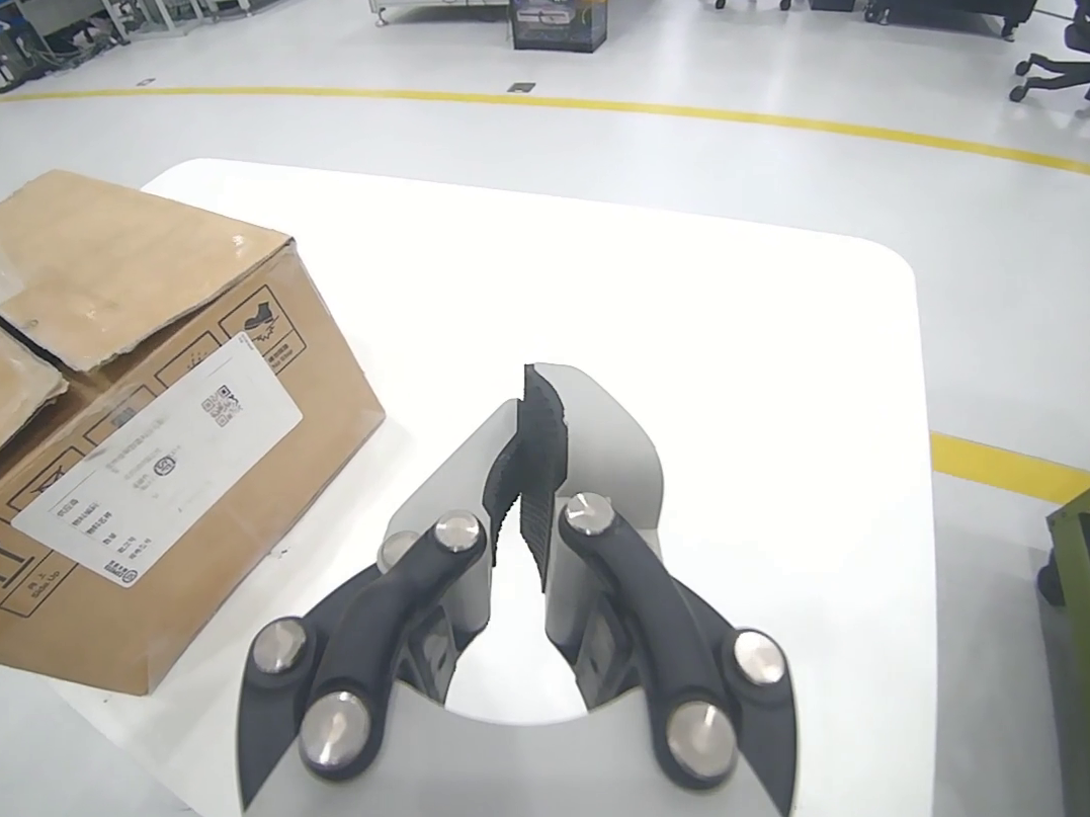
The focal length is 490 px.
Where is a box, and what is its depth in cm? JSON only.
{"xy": [104, 456], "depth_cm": 22.1}
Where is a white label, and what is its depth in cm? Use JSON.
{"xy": [149, 482], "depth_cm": 24.4}
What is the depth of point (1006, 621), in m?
0.770
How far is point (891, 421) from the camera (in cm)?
33.9
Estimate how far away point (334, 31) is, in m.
3.115
